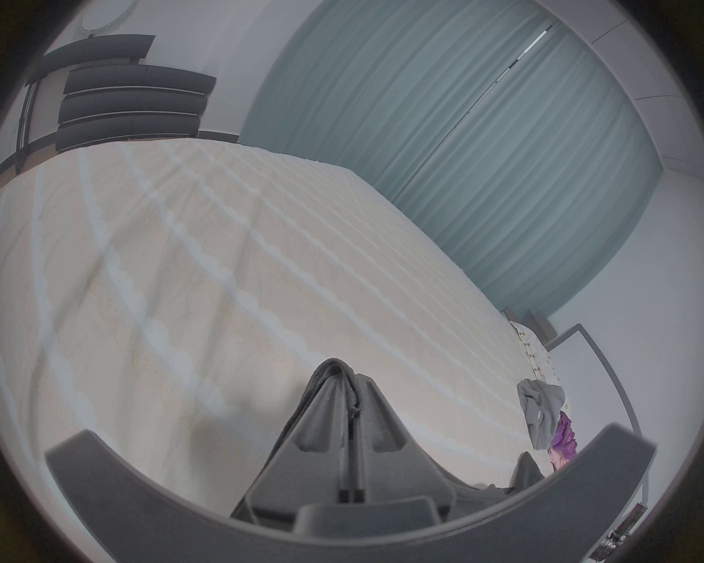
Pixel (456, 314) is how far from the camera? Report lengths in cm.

45.5 centimetres

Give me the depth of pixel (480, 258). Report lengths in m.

1.253 metres

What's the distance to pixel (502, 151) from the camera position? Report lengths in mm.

889 millimetres

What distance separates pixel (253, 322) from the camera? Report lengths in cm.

14.6 centimetres

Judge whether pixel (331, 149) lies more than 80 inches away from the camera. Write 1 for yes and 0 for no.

0

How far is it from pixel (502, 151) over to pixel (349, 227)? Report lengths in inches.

52.9 inches

